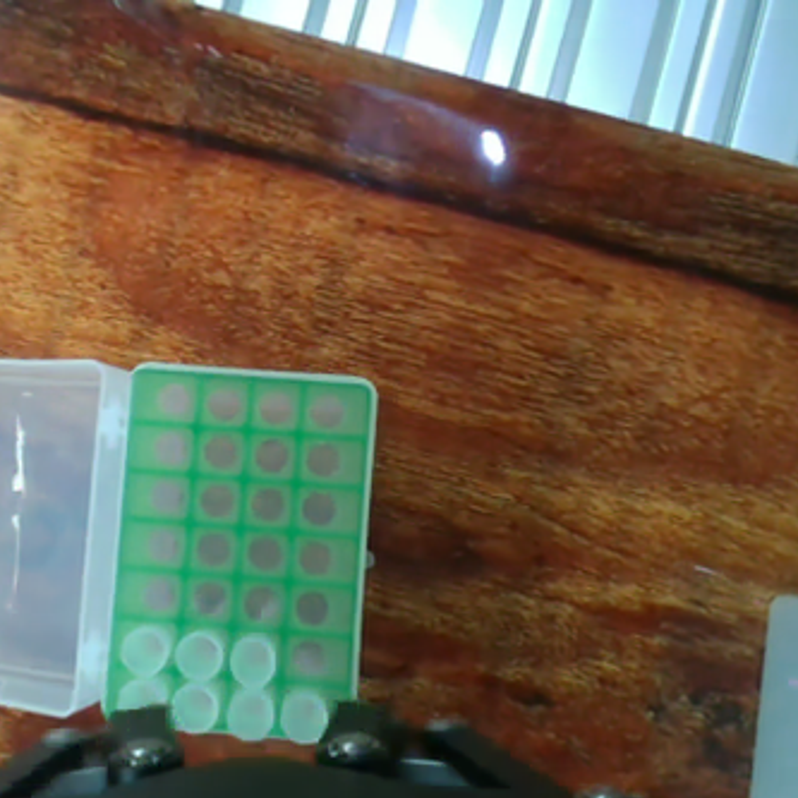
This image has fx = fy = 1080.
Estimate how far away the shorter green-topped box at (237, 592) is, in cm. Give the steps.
True size ≈ 12.1 cm
Endpoints: (226, 732), (256, 372)
Size in pixels = √((256 − 226)² + (732 − 372)²) = 361 px
Distance from the camera = focal length × true size / size in pixels = 1080 × 12.1 / 361 = 36.2 cm
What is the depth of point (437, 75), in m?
0.513
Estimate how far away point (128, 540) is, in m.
0.369
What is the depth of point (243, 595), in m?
0.366
